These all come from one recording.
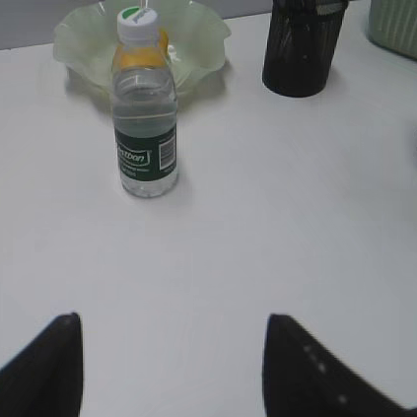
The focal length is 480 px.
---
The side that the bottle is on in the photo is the left.
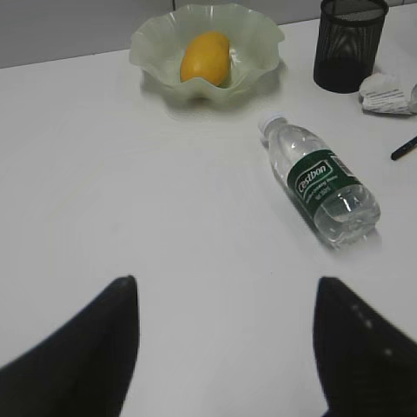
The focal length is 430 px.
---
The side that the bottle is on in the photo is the right.
